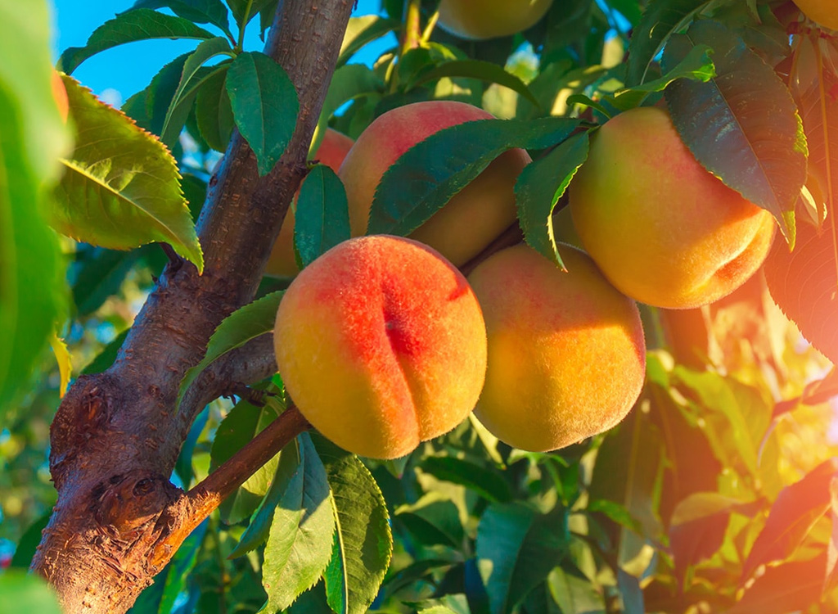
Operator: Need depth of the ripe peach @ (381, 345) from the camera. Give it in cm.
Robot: About 38.0 cm from the camera.
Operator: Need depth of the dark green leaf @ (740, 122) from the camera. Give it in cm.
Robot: About 42.1 cm from the camera.
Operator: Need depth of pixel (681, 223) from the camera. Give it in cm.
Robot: About 41.2 cm from the camera.
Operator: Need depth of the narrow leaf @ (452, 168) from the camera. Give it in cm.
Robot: About 43.9 cm from the camera.
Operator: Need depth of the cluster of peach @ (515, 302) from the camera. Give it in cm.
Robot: About 43.3 cm from the camera.
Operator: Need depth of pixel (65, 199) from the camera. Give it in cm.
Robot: About 38.2 cm from the camera.
